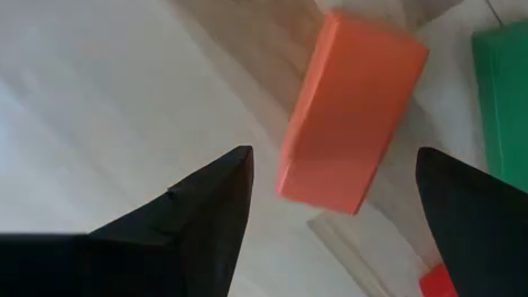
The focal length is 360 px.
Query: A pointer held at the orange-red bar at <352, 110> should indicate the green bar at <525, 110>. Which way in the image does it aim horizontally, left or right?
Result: right
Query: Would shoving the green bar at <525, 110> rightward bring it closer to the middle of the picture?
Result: no
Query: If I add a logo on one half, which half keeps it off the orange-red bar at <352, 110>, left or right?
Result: left
